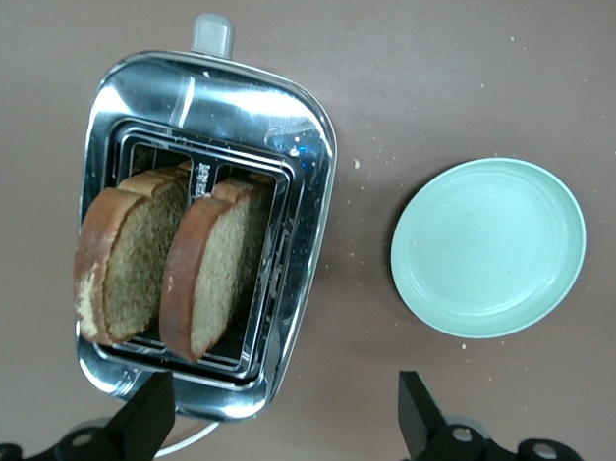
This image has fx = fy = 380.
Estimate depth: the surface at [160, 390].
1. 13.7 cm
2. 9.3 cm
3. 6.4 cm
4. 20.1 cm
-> 1
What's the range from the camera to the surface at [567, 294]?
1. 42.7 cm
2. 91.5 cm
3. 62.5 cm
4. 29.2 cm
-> 1
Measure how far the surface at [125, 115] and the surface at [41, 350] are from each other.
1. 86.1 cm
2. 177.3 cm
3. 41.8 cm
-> 3
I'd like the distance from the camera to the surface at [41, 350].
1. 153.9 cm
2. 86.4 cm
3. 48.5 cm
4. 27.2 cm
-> 3
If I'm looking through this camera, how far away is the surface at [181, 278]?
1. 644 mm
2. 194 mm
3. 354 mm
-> 2
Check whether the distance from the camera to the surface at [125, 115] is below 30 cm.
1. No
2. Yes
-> 2
